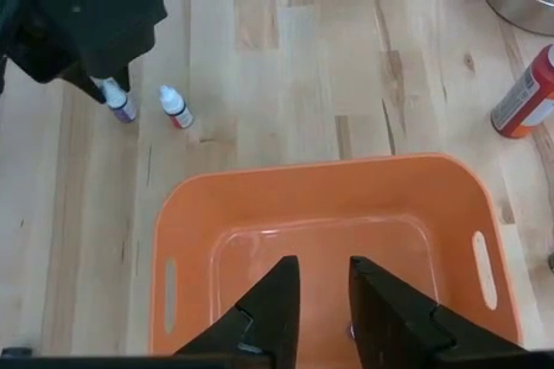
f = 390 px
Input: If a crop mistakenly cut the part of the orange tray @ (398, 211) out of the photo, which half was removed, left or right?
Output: right
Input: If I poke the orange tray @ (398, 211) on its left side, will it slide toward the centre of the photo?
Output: no
